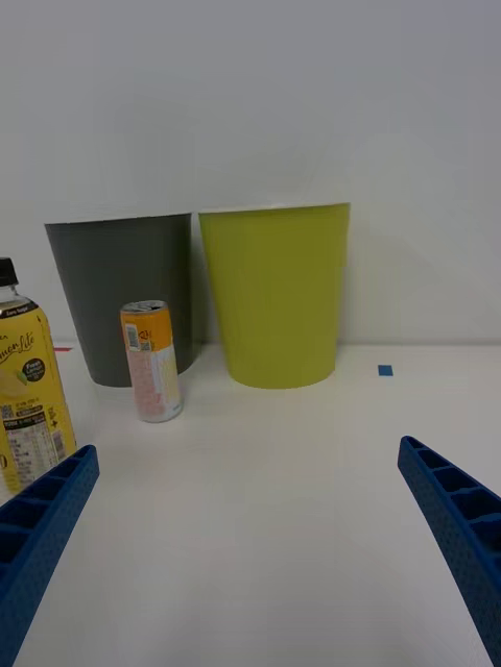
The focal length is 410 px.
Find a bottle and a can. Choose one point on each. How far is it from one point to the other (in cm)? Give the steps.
Bottle: pixel (29, 396), depth ≈ 34.0 cm
Can: pixel (152, 361), depth ≈ 44.7 cm
Gap in the image plane ≈ 8.2 cm
Depth gap = 44.7 - 34.0 = 10.7 cm
Straight-line distance = √(gap in the image plane² + depth gap²) = √(8.2² + 10.7²) = 13.5 cm
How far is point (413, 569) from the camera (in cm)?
27.1
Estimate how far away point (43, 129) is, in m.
0.658
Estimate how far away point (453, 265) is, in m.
0.616
